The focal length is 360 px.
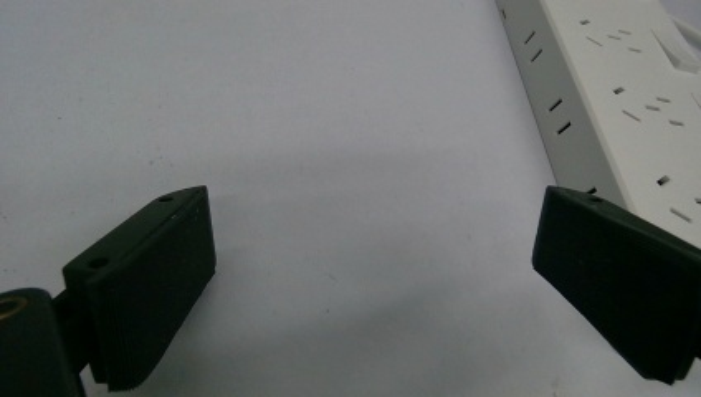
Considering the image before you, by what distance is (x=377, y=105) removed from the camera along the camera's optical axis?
149mm

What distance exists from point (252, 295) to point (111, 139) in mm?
69

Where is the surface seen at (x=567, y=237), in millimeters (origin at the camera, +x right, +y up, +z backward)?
(53, -9, -87)

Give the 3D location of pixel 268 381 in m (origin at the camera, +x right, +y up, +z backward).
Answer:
(-0.022, -0.049, -0.097)

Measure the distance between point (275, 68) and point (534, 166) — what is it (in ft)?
0.384

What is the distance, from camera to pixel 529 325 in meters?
0.120

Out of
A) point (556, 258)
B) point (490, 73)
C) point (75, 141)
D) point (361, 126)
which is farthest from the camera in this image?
point (490, 73)

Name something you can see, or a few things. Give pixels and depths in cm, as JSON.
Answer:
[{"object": "power strip", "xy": [615, 91], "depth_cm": 15.0}]

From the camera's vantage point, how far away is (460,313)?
0.382ft

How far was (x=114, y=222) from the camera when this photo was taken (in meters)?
0.107

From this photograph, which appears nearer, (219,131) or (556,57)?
(219,131)

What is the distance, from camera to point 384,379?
0.102 meters

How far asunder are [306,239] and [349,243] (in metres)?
0.014

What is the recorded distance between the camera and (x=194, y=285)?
0.082 metres

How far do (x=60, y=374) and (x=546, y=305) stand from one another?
133mm

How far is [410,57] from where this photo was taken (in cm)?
16.8

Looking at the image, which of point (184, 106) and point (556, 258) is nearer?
point (556, 258)

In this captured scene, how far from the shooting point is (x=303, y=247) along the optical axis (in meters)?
0.115
